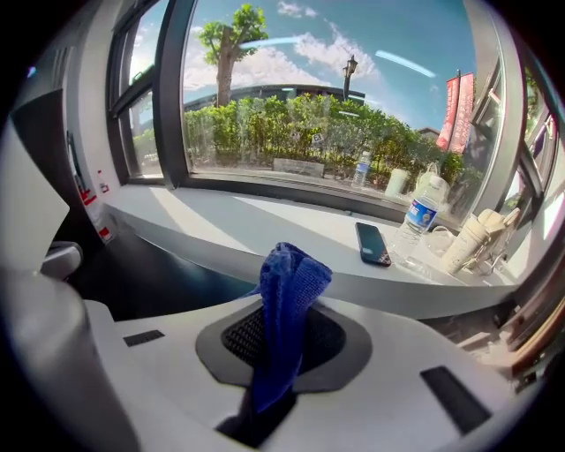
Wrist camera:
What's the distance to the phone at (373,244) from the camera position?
About 33.2 centimeters.

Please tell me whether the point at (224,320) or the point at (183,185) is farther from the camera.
The point at (183,185).

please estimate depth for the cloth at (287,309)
About 7.6 centimeters.

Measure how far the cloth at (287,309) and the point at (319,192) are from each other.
About 46.0 centimeters.

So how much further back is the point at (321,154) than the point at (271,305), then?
About 40.8 centimeters.

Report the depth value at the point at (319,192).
About 48.2 centimeters.

